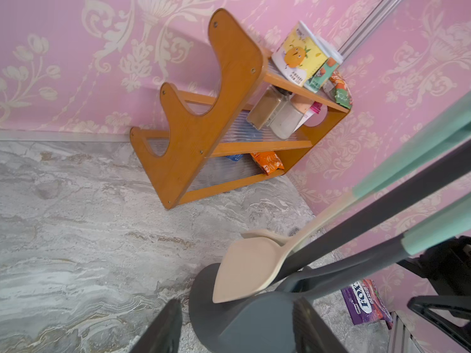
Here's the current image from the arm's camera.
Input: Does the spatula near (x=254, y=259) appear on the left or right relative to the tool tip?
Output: Right
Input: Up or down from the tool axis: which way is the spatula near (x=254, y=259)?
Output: Down
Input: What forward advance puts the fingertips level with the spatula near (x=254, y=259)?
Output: 14.9 cm
